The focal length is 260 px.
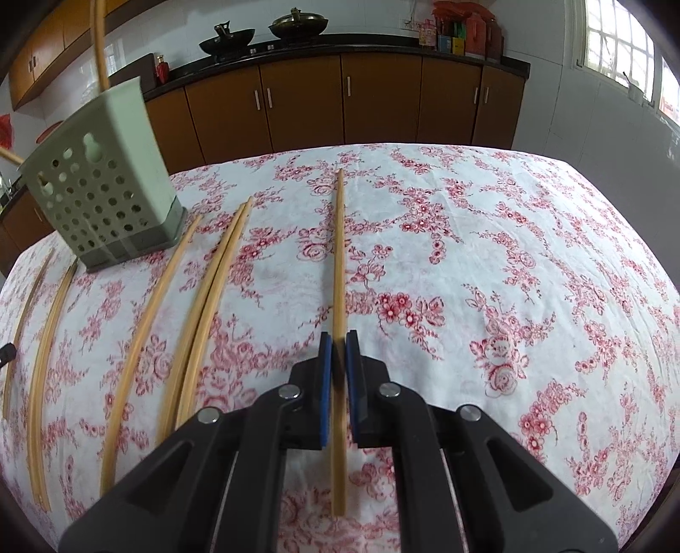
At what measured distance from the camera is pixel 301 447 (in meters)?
0.066

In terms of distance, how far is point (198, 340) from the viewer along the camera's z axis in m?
0.128

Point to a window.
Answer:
(617, 42)

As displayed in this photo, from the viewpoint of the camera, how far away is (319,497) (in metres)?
0.081

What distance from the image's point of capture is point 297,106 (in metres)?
1.051

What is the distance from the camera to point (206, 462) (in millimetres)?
49

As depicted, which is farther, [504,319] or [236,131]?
[236,131]

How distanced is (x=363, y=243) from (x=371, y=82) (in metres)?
1.241

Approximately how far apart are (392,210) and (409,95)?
1.270m

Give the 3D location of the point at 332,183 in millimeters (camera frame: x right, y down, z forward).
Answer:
(-6, -87, 232)

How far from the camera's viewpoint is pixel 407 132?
1239mm

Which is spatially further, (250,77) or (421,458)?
(250,77)

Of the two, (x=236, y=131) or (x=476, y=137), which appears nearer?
(x=236, y=131)

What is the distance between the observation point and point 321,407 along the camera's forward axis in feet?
0.249

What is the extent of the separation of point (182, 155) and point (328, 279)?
1.395m

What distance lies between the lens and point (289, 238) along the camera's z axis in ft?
0.604

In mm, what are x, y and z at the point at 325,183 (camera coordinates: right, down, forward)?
(-13, -88, 233)

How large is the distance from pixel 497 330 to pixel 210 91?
136.0cm
